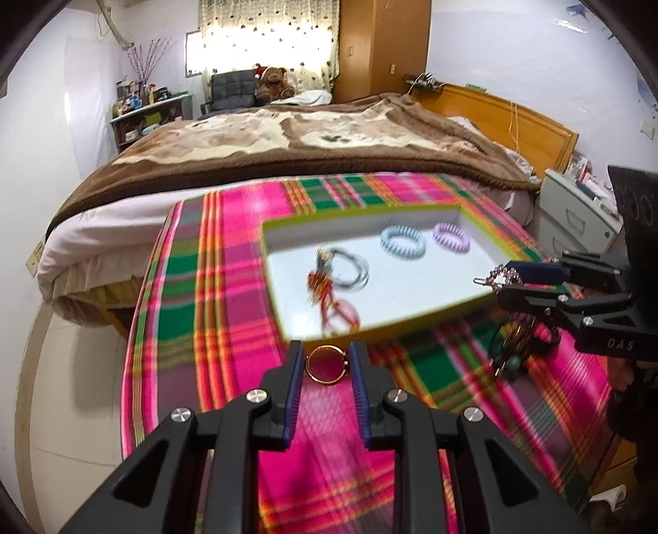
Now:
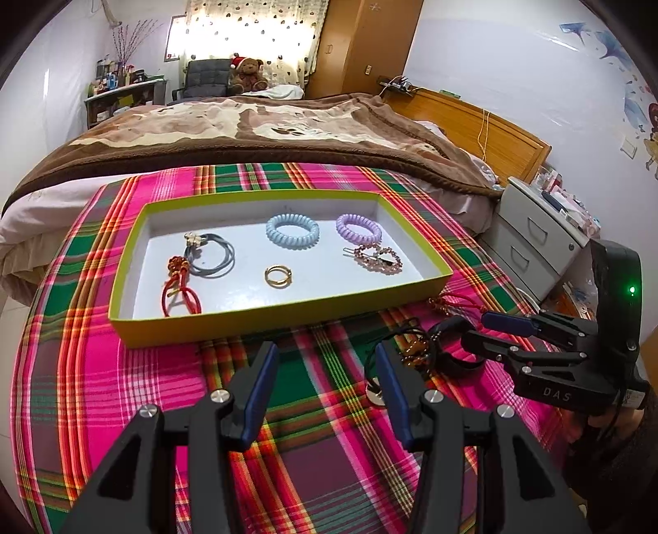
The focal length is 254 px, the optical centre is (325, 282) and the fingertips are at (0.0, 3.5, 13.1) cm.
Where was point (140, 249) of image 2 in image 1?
[269, 266]
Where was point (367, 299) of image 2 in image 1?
[484, 300]
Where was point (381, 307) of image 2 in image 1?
[487, 304]
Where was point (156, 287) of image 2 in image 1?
[300, 303]
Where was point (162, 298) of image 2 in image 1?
[322, 312]
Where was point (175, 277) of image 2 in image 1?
[324, 292]
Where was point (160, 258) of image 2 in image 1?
[290, 275]
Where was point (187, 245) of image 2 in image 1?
[319, 261]
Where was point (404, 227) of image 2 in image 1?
[486, 233]
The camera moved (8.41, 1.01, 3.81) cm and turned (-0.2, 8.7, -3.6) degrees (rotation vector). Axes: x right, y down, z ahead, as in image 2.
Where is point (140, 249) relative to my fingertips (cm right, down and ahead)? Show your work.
Same point in image 1: (269, 266)
Lens distortion: too large to triangulate
Depth by eye: about 18.8 cm
Right of the camera: about -17.2 cm
Down from the camera: about -3.1 cm
Offset = (right, down, depth) - fingertips = (-17.2, -3.1, 18.8) - (0.0, 3.5, 13.1) = (-17.2, -6.6, 5.7) cm
If I closed now, would that point be between the fingertips? no
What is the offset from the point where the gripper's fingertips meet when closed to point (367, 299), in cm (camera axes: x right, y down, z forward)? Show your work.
Same point in image 1: (484, 300)
Lens distortion: too large to triangulate
Depth by eye: about 18.5 cm
Right of the camera = (x - centre x) * depth / focal length = (367 - 325) * 18.5 / 254 = 3.1 cm
Down from the camera = (y - centre y) * depth / focal length = (299 - 282) * 18.5 / 254 = 1.2 cm
Offset = (right, down, depth) - fingertips = (3.1, 1.2, 18.5) - (0.0, 3.5, 13.1) = (3.1, -2.3, 5.4) cm
If I closed now, would that point be between the fingertips? no
